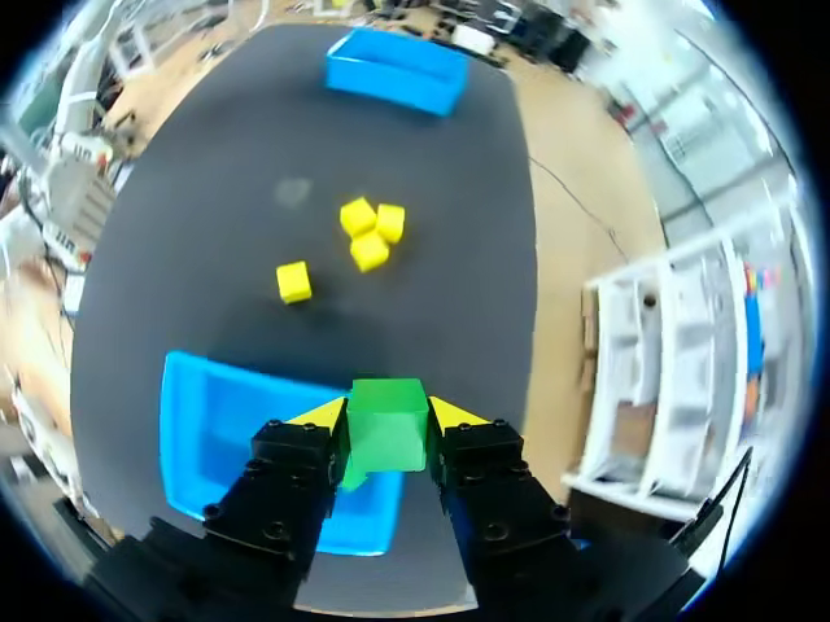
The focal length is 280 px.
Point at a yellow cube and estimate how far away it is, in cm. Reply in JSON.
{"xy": [370, 252], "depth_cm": 28.2}
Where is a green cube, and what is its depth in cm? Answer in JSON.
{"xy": [387, 411], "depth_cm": 10.5}
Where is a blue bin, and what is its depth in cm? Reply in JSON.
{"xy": [217, 404], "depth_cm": 24.0}
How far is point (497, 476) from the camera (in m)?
0.07
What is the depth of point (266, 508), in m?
0.05
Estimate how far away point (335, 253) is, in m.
0.30
